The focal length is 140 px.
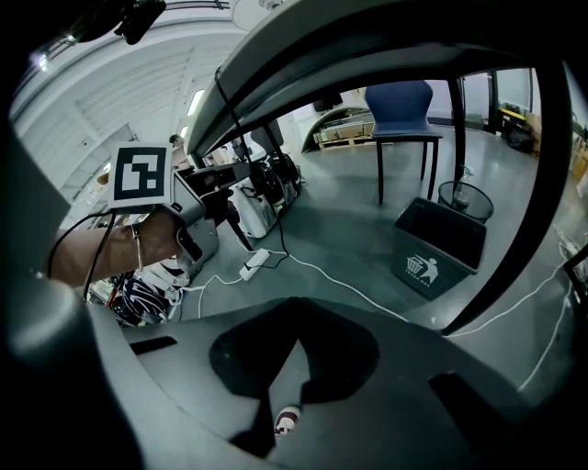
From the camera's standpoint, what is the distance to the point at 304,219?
39.63 inches

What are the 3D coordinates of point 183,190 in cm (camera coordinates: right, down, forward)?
(-11.9, -4.2, 11.8)

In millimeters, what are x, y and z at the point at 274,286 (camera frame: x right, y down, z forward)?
(-128, 300, 707)

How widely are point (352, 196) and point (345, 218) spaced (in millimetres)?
235

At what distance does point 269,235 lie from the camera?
103.2 cm

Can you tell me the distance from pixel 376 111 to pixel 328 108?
7.117 ft

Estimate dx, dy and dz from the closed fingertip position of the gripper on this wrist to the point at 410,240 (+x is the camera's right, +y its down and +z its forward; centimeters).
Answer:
(31.6, -2.7, 21.8)

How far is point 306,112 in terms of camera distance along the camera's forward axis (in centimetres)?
237.2

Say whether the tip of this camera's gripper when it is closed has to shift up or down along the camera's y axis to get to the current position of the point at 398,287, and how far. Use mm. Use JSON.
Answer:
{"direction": "down", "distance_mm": 180}

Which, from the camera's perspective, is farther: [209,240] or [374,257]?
[374,257]

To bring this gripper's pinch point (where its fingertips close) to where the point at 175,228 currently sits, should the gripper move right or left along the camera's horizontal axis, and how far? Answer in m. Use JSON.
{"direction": "left", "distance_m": 0.140}

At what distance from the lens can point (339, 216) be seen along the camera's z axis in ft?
2.938

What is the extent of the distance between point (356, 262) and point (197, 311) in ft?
3.505

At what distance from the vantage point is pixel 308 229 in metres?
0.918

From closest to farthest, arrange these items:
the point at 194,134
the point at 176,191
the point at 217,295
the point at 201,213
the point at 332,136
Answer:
the point at 176,191, the point at 201,213, the point at 194,134, the point at 217,295, the point at 332,136

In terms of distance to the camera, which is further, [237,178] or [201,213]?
[237,178]

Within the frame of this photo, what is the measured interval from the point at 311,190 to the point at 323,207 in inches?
13.11

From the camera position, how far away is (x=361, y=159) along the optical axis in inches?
54.55

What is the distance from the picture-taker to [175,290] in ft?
2.953

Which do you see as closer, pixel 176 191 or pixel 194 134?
pixel 176 191

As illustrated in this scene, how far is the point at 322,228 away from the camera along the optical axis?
0.879m

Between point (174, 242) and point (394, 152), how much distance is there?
1.868 metres

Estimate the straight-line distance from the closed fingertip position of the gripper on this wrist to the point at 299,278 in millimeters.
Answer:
610

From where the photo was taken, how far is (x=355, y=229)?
770mm

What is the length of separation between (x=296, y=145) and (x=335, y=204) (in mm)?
2663

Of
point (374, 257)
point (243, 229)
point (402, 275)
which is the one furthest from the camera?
point (243, 229)

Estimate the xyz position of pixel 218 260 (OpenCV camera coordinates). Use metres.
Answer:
(-0.690, 0.255, 1.094)
